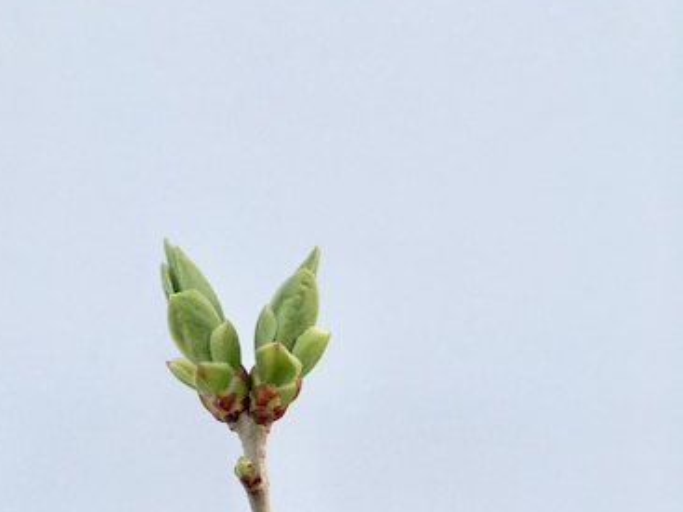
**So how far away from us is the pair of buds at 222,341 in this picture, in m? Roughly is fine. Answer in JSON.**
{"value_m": 0.29}

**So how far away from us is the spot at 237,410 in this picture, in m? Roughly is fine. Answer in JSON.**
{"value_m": 0.29}

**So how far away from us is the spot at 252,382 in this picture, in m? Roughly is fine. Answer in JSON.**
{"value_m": 0.29}

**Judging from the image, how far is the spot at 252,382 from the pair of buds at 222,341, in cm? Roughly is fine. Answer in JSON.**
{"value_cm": 1}

